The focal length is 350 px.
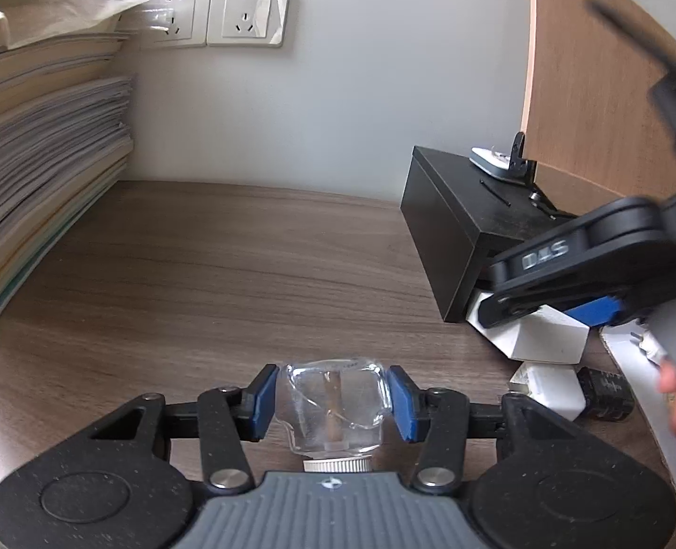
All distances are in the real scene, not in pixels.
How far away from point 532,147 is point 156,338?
0.312 meters

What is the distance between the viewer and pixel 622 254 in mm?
103

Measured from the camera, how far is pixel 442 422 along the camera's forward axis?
0.081 m

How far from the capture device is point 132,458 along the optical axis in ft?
0.189

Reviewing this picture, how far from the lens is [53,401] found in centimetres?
13.9

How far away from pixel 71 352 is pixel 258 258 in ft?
0.524

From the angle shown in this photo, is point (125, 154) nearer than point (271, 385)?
No

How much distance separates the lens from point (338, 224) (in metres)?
0.341

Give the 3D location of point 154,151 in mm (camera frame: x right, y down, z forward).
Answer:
(-223, -153, 371)

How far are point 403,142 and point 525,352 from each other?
28.8 cm

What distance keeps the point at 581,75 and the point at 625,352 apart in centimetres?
25.6

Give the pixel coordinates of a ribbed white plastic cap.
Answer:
(337, 465)

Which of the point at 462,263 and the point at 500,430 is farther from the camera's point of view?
the point at 462,263

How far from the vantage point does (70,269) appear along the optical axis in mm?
228

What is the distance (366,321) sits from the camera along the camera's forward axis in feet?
0.773

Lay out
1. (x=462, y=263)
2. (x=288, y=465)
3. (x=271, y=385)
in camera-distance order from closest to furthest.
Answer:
(x=271, y=385)
(x=288, y=465)
(x=462, y=263)

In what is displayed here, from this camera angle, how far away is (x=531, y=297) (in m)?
0.146

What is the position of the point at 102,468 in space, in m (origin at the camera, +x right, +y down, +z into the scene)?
(-0.049, 0.039, 0.052)
